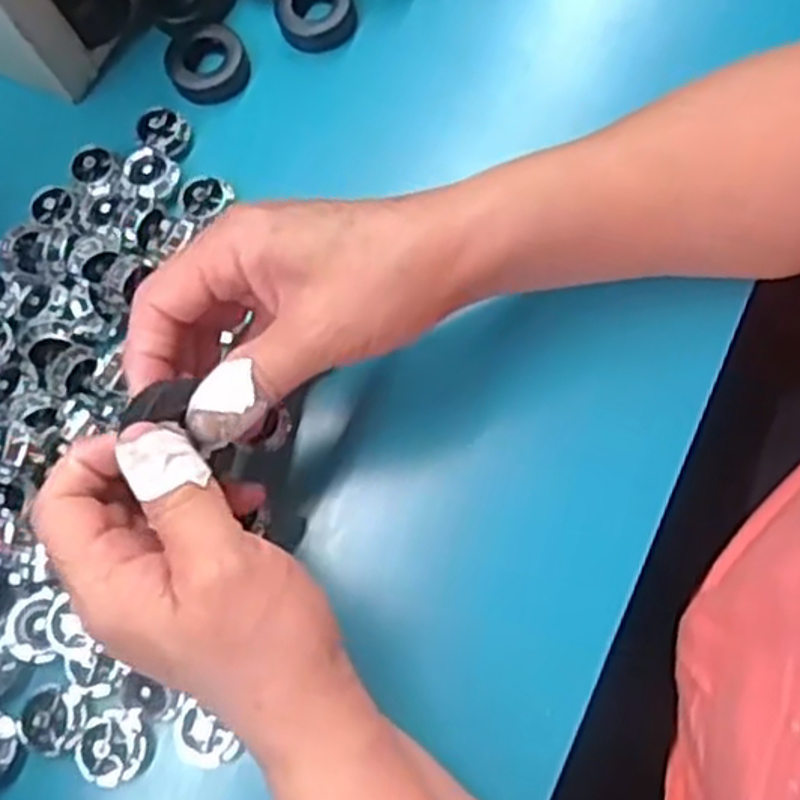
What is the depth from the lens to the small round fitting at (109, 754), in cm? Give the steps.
Opposite edges: (74, 749), (154, 749)
True span parallel to the image plane ~ 2.9 cm
Span in the image = 154 - 74 = 80 px
Focal length ~ 990 px
Distance = focal length * true span / span in the image = 990 * 2.9 / 80 = 35.9 cm
